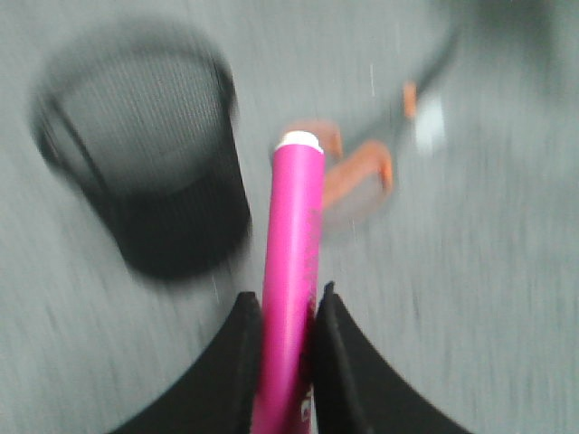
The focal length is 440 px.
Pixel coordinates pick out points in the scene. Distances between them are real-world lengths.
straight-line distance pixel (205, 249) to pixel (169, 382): 7 cm.
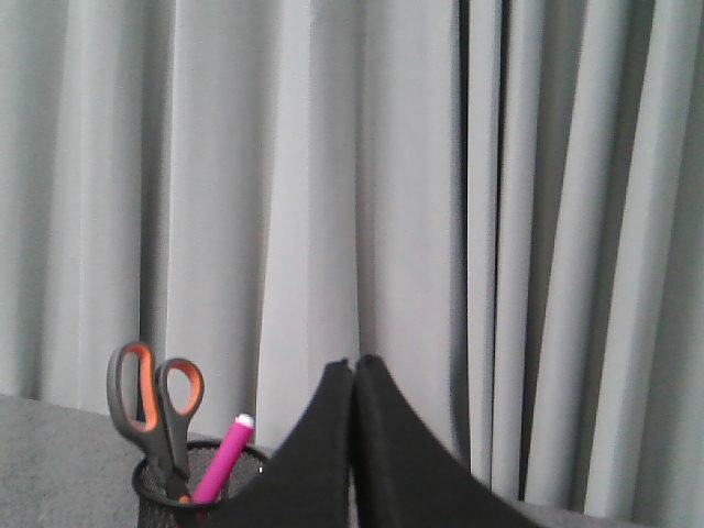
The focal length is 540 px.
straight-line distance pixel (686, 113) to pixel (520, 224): 18 cm.
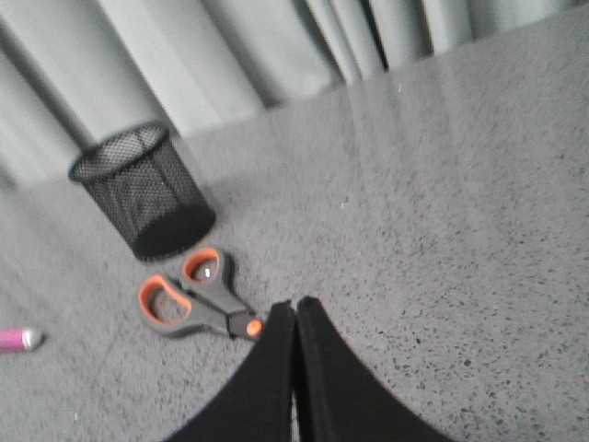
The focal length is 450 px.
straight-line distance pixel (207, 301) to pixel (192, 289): 2 cm.
